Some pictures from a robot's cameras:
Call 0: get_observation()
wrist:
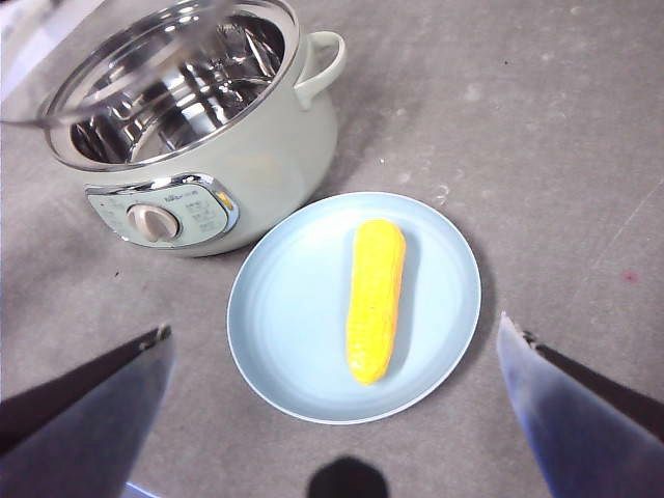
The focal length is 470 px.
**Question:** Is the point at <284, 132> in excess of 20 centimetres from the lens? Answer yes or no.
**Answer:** Yes.

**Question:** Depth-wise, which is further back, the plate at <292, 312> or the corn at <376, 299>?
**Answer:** The plate.

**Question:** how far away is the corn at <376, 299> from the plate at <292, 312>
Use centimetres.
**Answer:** 8.5 centimetres.

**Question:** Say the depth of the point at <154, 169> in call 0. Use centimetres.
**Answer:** 34.3 centimetres.

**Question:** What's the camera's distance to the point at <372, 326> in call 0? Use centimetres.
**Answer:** 32.7 centimetres.

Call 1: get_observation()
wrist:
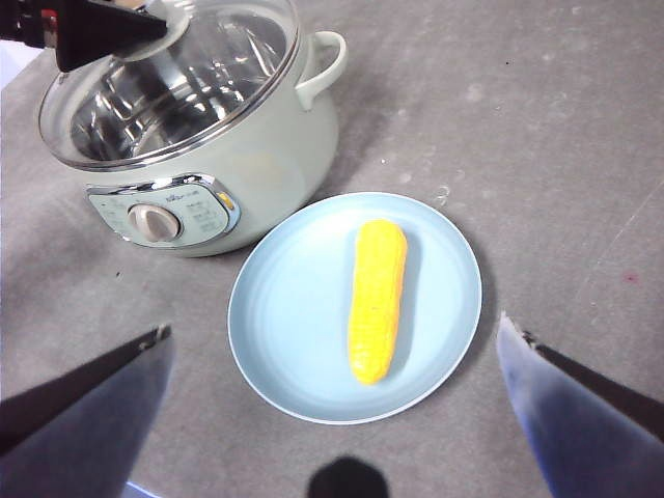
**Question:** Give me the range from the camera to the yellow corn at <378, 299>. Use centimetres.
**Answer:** 33.7 centimetres.

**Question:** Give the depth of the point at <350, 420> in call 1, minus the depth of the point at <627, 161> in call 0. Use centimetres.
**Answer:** -9.0 centimetres.

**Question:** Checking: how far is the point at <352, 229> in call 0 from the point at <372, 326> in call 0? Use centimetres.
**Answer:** 11.8 centimetres.

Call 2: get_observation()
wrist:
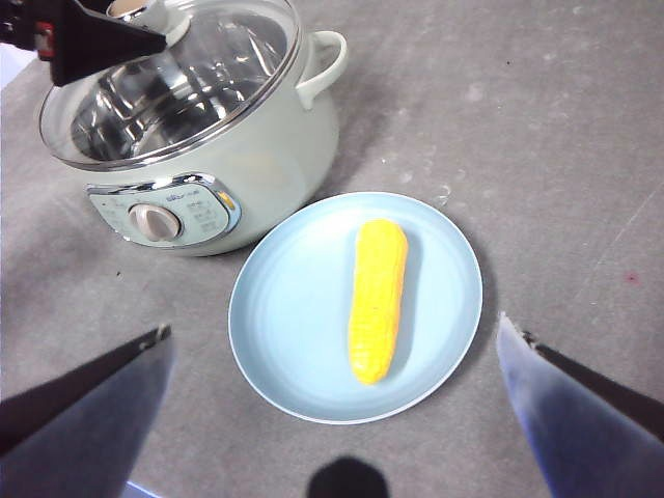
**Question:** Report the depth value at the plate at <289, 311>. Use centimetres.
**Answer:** 38.9 centimetres.

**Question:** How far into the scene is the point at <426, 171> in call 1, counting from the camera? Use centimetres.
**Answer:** 44.9 centimetres.

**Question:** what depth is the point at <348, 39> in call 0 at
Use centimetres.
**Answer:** 61.2 centimetres.

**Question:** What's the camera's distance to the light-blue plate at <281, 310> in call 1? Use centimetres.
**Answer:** 39.2 centimetres.

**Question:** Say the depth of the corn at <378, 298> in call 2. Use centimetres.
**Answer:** 33.7 centimetres.

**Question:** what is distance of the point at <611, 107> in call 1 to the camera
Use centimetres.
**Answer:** 43.5 centimetres.

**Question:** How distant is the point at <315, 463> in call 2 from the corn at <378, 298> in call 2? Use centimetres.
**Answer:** 12.0 centimetres.

